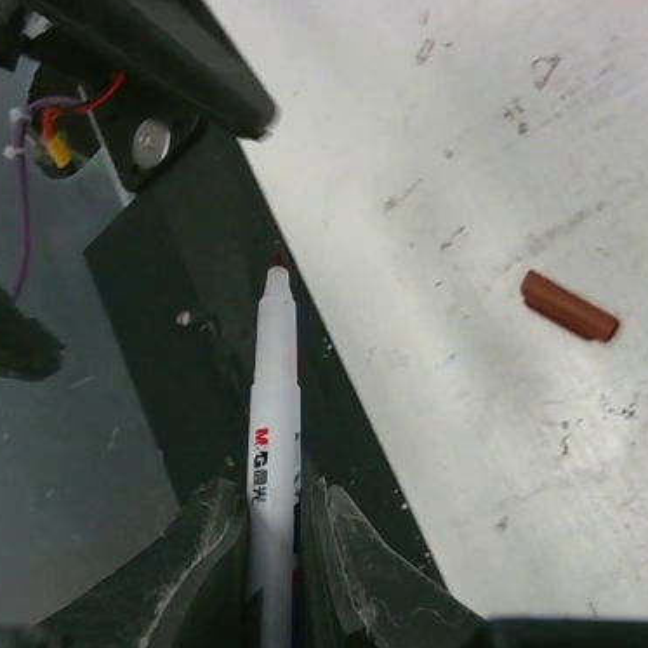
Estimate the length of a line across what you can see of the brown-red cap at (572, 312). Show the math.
Actual size ≈ 4.2 cm
Opposite edges: (521, 283), (613, 336)
Size in pixels = √((613 - 521)² + (336 - 283)²) = 106 px
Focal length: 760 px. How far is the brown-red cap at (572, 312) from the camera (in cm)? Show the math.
Depth = focal length · actual size / size in pixels = 760 · 4.2 / 106 = 30.1 cm
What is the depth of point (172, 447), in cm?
44.0
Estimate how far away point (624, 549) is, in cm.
29.8
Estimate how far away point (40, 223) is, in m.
0.52
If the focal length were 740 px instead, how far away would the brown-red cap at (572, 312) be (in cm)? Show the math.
Depth = focal length · actual size / size in pixels = 740 · 4.2 / 106 = 29.3 cm
